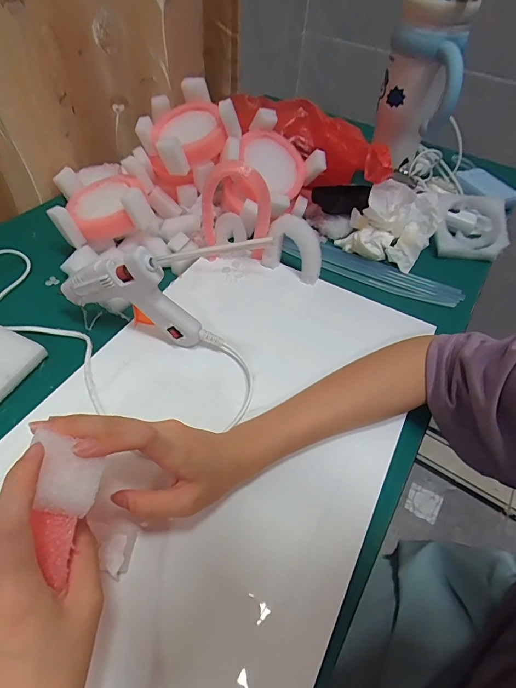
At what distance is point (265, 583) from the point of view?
28.1cm

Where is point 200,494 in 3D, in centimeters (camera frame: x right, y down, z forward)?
(-3.9, 10.2, 26.3)

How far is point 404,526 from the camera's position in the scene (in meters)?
1.013

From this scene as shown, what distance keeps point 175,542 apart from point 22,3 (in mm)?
594

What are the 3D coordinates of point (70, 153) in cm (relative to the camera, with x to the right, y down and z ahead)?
(-28.3, -28.8, 58.3)

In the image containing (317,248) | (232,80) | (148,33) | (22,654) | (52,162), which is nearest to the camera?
(22,654)

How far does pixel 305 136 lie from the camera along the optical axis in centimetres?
55.4

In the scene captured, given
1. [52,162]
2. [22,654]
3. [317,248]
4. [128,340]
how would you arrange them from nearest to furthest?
[22,654]
[128,340]
[317,248]
[52,162]

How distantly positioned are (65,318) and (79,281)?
0.261ft

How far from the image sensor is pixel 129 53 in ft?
2.063

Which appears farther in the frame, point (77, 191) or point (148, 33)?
point (148, 33)

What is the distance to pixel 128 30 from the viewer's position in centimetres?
60.6

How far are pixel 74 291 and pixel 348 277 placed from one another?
12.91 inches

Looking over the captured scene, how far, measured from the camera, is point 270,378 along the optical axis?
0.390m

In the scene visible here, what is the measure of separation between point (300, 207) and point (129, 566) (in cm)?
46.4

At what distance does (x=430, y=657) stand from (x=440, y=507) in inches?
28.97

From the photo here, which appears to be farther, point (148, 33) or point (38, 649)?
point (148, 33)

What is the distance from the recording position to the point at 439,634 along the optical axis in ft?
1.227

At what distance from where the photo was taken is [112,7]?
0.574m

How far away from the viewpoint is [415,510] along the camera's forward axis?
1018 mm

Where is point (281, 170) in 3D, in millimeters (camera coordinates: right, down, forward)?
(32, -230, 512)

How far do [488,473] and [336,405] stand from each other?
18.1cm
